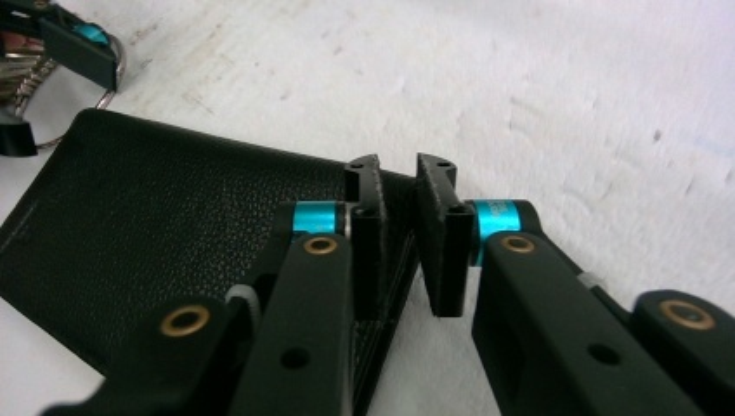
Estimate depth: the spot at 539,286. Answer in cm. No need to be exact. It's roughly 6 centimeters from the lens.
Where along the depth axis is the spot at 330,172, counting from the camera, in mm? It's roughly 125 millimeters from the lens.
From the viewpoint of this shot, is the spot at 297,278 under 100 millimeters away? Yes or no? Yes
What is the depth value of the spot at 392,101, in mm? Approximately 153 millimeters.
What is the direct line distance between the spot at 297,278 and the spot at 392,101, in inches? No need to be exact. approx 4 inches
